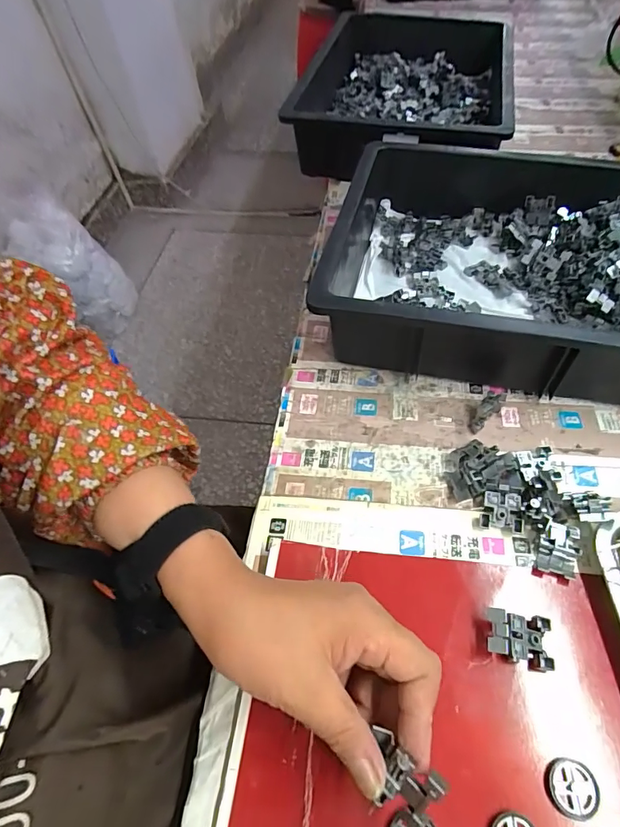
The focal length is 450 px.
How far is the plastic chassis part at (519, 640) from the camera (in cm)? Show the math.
Opposite edges: (488, 630), (550, 630)
Physical size ≈ 4.1 cm
Apparent size = 550 - 488 = 62 px
Distance = focal length * physical size / apparent size = 450 * 4.1 / 62 = 29.8 cm
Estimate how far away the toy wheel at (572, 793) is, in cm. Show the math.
Opposite edges: (572, 759), (572, 819)
Physical size ≈ 3.5 cm
Apparent size = 819 - 759 = 60 px
Distance = focal length * physical size / apparent size = 450 * 3.5 / 60 = 26.2 cm
